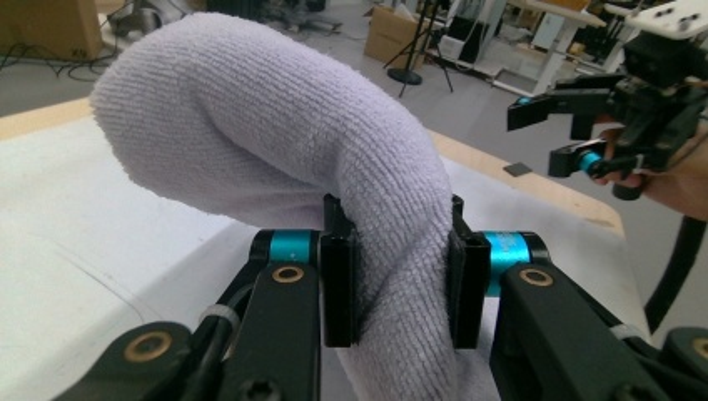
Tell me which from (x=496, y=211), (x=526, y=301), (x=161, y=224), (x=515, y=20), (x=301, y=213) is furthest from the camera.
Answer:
(x=515, y=20)

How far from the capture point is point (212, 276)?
0.230 metres

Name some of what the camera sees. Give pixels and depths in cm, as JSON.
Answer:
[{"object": "towel", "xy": [351, 167], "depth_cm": 8.3}]

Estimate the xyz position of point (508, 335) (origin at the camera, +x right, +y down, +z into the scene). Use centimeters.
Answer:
(3.1, 2.7, 7.2)

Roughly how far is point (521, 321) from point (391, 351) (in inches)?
1.11

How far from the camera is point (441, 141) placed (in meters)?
0.496

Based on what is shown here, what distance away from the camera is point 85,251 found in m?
0.224

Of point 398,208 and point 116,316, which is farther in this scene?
point 116,316

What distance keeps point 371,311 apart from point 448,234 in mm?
25

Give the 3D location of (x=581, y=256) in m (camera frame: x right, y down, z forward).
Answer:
(0.211, 0.052, 0.334)

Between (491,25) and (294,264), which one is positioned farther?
(491,25)

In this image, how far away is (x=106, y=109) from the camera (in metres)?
0.090

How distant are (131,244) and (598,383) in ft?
0.849

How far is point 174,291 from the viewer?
8.48 inches

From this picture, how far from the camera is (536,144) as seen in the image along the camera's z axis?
2312 mm

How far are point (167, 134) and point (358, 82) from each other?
0.163 feet

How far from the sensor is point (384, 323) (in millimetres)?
79

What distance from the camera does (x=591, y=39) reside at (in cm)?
368.3
